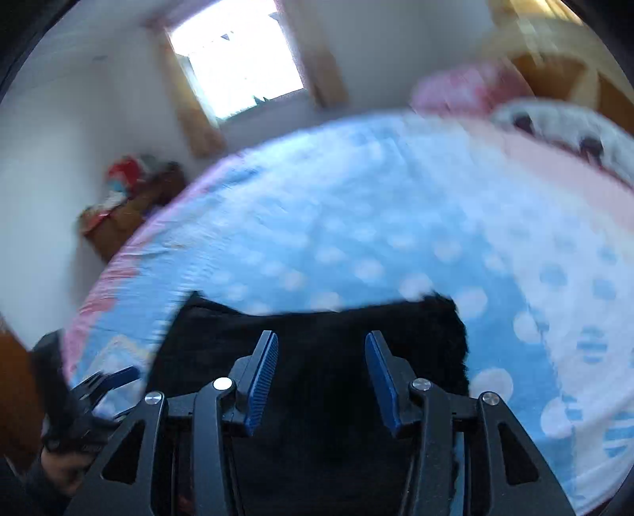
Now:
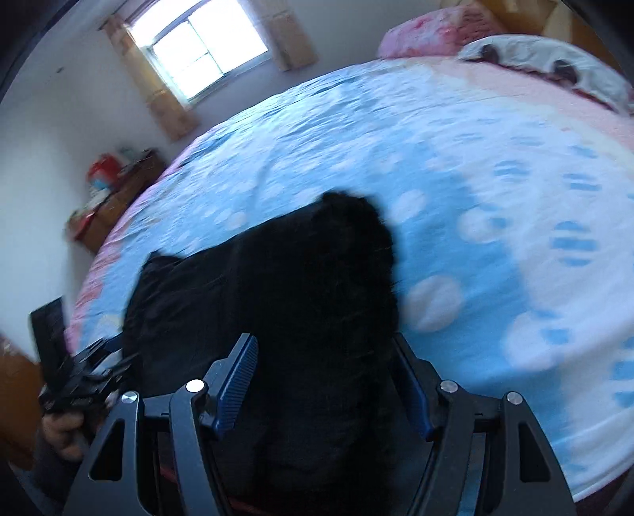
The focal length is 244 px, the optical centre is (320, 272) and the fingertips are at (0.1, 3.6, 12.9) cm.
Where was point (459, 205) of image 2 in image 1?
[513, 307]
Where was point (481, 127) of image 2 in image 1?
[525, 220]
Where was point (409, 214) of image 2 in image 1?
[471, 309]
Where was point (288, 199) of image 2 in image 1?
[345, 268]
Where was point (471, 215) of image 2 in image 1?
[523, 318]
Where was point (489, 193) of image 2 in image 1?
[536, 297]
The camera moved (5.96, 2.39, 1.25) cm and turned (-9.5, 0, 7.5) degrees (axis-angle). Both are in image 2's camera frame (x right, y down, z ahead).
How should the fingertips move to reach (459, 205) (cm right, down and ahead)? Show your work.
In image 1: (513, 307)
Lens distortion: too large to triangulate
Depth by eye ≈ 12.2 cm
Right of the camera ≈ 8.2 cm
Down from the camera ≈ -3.9 cm
Offset = (right, down, depth) - fingertips = (8.2, -3.9, 12.2) - (0.1, 3.6, 12.9) = (8.1, -7.5, -0.7) cm
Between the fingers? no
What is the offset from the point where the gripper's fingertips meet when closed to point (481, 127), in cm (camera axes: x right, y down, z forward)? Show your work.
In image 1: (525, 220)
Lens distortion: too large to triangulate
Depth by eye ≈ 16.9 cm
Right of the camera ≈ 16.1 cm
Down from the camera ≈ -14.5 cm
Offset = (right, down, depth) - fingertips = (16.1, -14.5, 16.9) - (0.1, 3.6, 12.9) = (16.0, -18.1, 4.0) cm
Between the fingers? no
